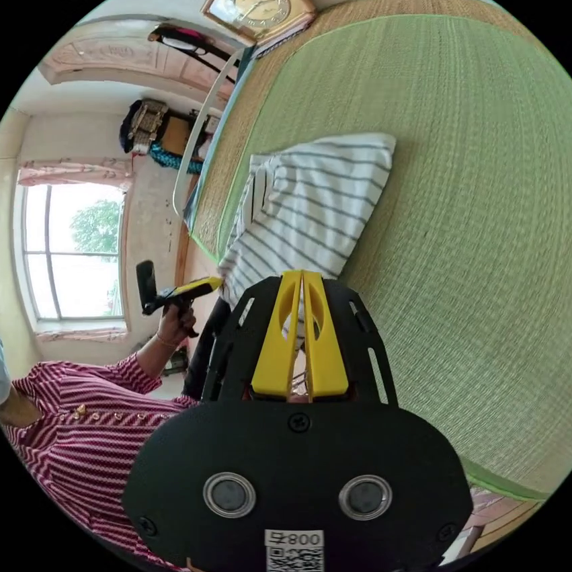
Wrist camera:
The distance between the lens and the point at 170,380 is 93.7in.
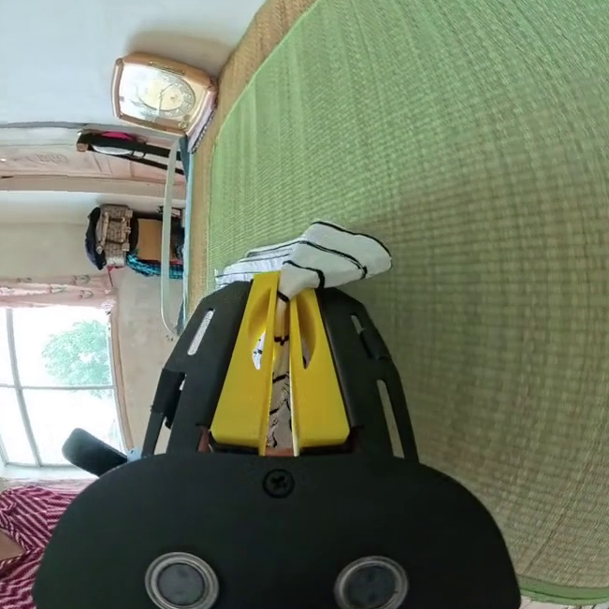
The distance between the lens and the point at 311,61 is 10.6in.
